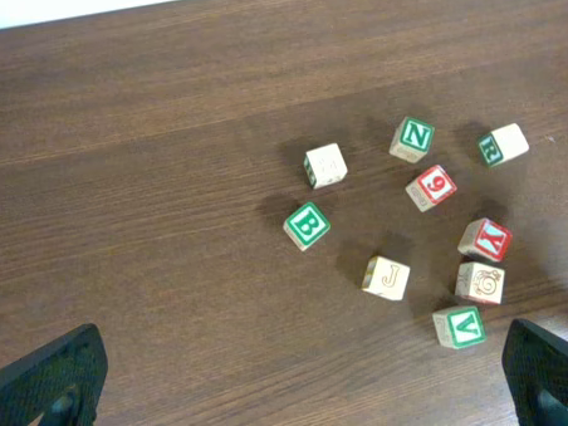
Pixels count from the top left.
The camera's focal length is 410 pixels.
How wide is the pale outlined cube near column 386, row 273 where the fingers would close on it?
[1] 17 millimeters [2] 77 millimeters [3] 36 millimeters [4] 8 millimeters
3
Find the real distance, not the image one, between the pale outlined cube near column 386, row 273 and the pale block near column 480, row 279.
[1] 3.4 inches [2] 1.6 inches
1
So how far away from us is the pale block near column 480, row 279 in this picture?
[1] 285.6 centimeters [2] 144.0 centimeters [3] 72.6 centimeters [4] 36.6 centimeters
4
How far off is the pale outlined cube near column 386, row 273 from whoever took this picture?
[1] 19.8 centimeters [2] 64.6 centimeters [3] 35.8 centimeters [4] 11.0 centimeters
3
